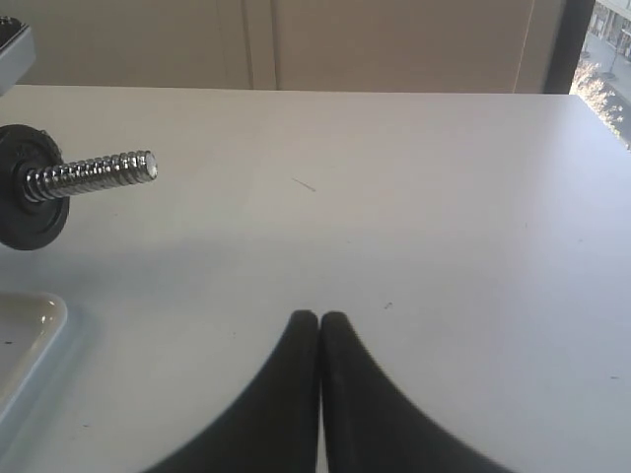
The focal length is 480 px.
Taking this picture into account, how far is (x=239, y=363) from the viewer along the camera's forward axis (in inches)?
11.35

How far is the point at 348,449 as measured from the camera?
64 millimetres

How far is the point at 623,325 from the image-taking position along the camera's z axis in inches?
12.21

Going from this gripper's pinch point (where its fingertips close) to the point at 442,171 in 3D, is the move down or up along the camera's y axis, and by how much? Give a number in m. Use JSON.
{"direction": "up", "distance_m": 0.077}

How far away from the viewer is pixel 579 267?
1.168 feet

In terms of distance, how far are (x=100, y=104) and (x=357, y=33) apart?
0.451 metres

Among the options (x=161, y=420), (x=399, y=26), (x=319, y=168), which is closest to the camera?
(x=161, y=420)

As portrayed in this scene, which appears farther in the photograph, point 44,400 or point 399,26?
point 399,26

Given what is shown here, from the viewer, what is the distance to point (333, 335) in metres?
0.103

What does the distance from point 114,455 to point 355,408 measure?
0.717ft

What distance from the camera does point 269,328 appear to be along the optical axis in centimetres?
31.0

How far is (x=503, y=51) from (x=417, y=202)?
21.75 inches

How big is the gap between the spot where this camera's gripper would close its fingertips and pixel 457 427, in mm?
171

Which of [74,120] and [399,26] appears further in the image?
[399,26]

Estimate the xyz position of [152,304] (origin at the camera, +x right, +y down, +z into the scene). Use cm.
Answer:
(-11.0, 5.9, 33.0)

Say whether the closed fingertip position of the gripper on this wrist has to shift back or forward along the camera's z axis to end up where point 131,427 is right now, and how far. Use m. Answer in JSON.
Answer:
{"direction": "forward", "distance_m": 0.136}

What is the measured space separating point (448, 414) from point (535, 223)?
20.5 centimetres

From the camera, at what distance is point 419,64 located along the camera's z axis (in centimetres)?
86.7

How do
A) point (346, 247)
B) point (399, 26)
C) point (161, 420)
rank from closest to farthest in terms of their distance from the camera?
point (161, 420) → point (346, 247) → point (399, 26)

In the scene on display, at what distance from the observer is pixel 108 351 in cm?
29.7

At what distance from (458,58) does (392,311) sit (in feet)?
2.182

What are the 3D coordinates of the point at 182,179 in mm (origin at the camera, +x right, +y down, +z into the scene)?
(-125, -35, 464)

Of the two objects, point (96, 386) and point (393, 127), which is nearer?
point (96, 386)

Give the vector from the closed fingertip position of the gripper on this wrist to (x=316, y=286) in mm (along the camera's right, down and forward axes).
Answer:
(0, 15, 221)

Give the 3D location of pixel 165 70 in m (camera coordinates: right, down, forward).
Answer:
(-0.281, -0.274, 0.919)

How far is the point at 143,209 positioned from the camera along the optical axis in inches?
16.67

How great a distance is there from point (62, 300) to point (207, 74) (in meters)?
0.672
